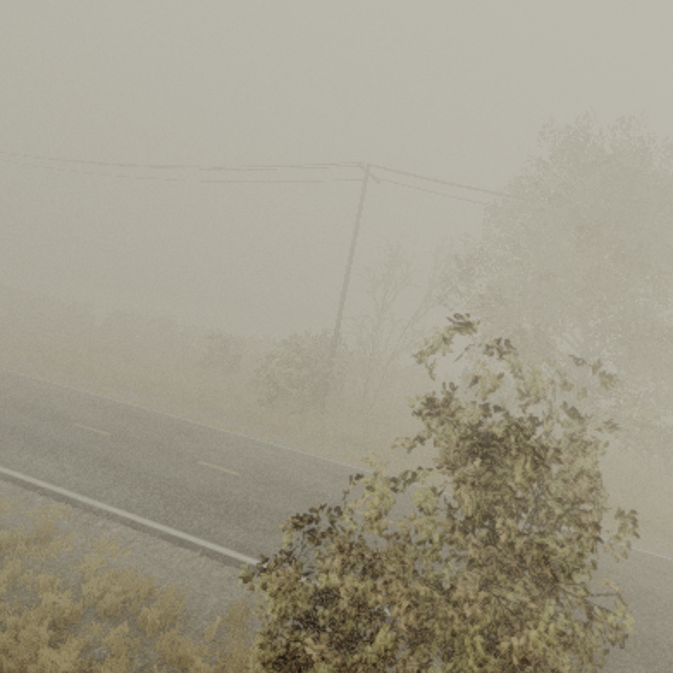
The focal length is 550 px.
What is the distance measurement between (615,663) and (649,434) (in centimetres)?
1283

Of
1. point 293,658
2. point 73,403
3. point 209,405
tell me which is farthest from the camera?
point 209,405

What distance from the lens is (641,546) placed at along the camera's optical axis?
53.9 ft

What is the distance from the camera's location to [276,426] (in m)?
23.4

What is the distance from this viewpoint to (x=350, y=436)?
23.9m

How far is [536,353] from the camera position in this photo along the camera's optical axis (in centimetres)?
2054

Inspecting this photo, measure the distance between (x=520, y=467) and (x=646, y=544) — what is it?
13.4 m

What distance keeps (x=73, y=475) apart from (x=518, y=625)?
42.8 ft

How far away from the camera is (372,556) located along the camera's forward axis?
23.9ft

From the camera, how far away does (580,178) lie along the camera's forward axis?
1874 centimetres

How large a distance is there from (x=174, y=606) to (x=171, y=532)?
2635 mm

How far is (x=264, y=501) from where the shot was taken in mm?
15901

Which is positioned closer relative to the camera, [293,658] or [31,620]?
[293,658]

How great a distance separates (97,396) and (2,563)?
12.7 metres

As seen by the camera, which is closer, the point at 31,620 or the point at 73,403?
the point at 31,620

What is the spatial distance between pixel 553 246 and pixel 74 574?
2087 centimetres

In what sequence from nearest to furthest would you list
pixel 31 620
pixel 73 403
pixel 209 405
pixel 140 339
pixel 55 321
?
pixel 31 620, pixel 73 403, pixel 209 405, pixel 140 339, pixel 55 321

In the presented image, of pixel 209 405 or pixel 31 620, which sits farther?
pixel 209 405
